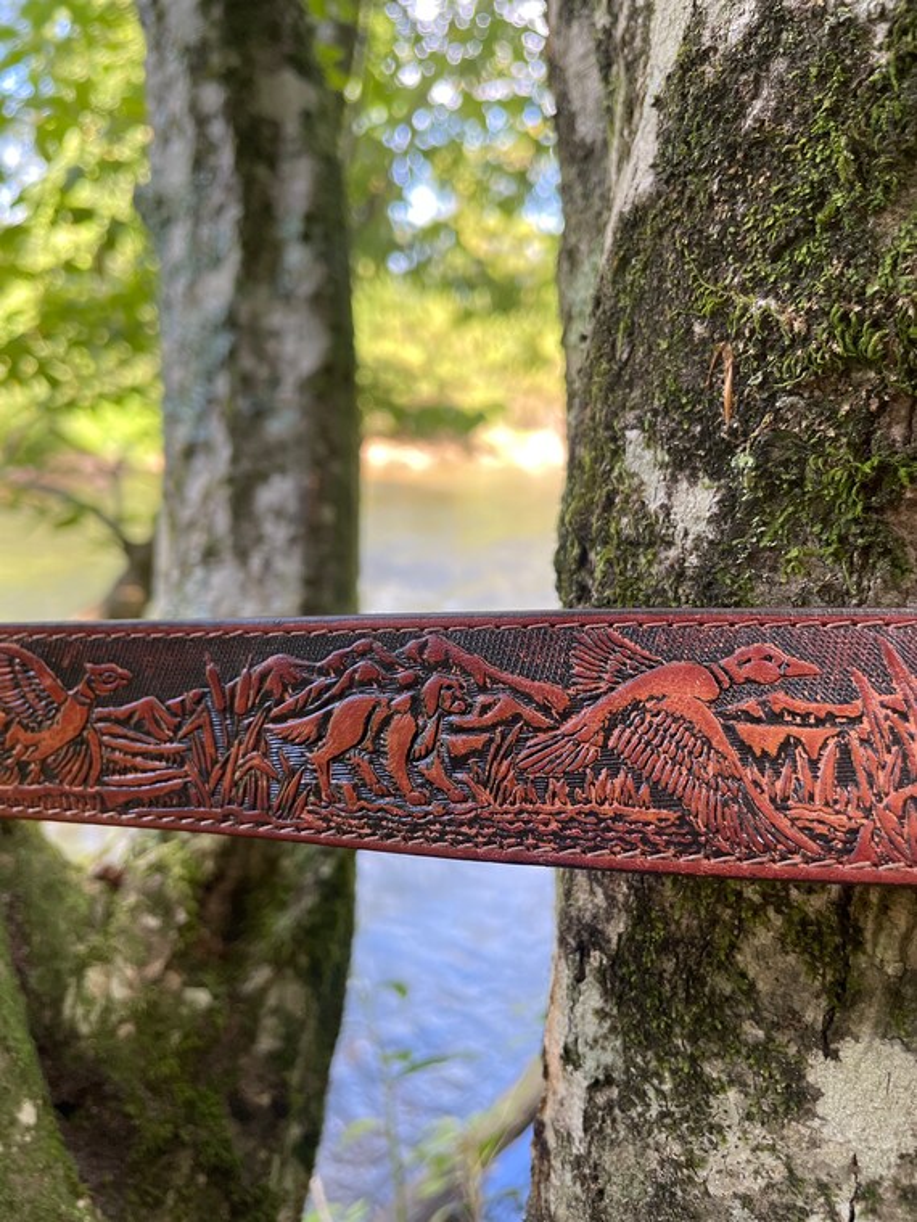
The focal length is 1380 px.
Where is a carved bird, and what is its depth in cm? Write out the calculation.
Pixel: (671, 734)
Edge pixels: (575, 676), (816, 846)
Apparent span = √((816 - 575)² + (846 - 676)²) = 295 px
Actual span ≈ 4.6 cm
Depth = focal length × actual span / apparent span = 1380 × 4.6 / 295 = 21.5 cm
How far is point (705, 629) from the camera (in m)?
0.21
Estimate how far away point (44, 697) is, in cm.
25.7
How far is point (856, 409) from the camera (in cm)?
21.0
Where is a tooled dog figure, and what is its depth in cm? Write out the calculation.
Pixel: (385, 735)
Edge pixels: (279, 737), (465, 711)
Apparent span = √((465 - 279)² + (737 - 711)²) = 188 px
Actual span ≈ 3.2 cm
Depth = focal length × actual span / apparent span = 1380 × 3.2 / 188 = 23.5 cm
